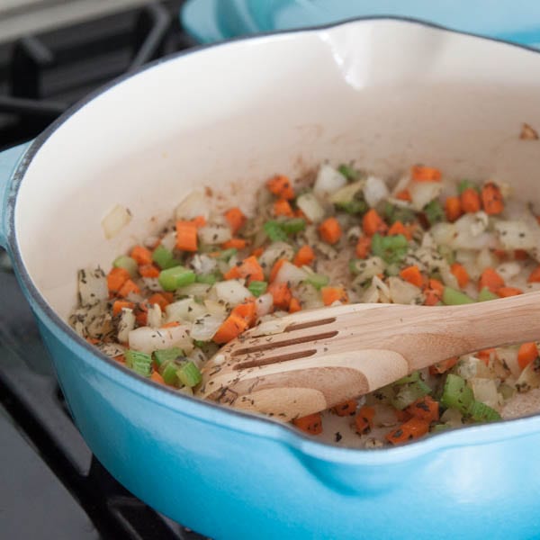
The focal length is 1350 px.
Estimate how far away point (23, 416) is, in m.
0.441
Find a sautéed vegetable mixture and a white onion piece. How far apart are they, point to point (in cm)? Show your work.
Sautéed vegetable mixture: at (367, 264), depth ≈ 50.3 cm
White onion piece: at (161, 338), depth ≈ 45.5 cm
Difference across the image ≈ 7.3 cm
Depth difference = 50.3 - 45.5 = 4.8 cm
Total distance = sqrt(difference across the image^2 + depth difference^2) = sqrt(7.3^2 + 4.8^2) = 8.7 cm
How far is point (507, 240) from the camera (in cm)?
51.3
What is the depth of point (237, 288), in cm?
48.4
